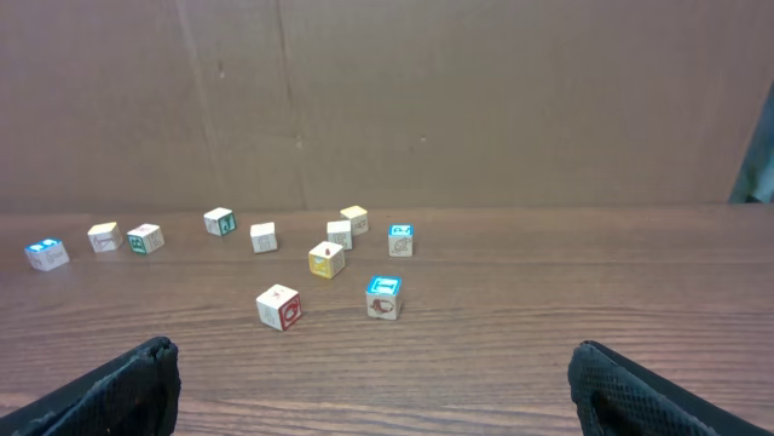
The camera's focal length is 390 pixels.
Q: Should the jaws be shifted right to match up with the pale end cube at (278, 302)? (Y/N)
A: N
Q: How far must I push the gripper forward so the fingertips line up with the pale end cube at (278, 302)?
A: 23.6 cm
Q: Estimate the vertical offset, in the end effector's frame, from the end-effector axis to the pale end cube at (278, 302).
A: down by 16.0 cm
